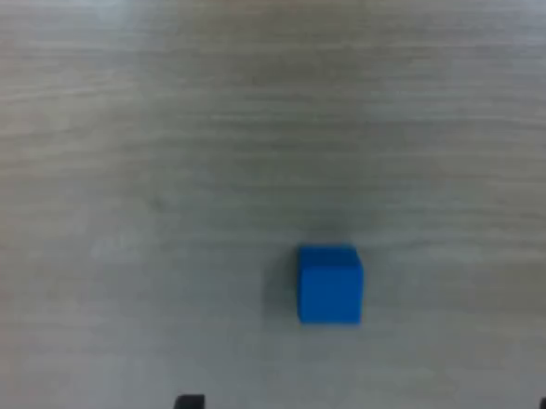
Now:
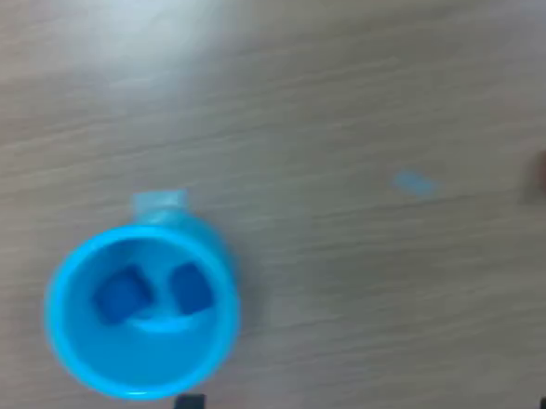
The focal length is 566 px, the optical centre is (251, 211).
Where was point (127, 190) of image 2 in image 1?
out of view
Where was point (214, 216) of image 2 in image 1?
out of view
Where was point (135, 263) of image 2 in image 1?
out of view
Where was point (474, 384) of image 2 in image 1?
[93, 246]
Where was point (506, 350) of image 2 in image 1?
[138, 201]
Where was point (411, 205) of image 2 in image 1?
out of view
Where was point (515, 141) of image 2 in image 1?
out of view
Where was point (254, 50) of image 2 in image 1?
out of view
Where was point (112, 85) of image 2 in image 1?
out of view
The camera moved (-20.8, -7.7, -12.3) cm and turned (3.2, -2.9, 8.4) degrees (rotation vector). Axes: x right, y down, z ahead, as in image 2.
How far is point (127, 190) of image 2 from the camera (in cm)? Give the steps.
Same point in image 1: out of view, so can't triangulate
Depth ≈ 36.6 cm
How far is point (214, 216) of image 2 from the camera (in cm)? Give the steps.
Same point in image 1: out of view, so can't triangulate
Depth ≈ 36.8 cm
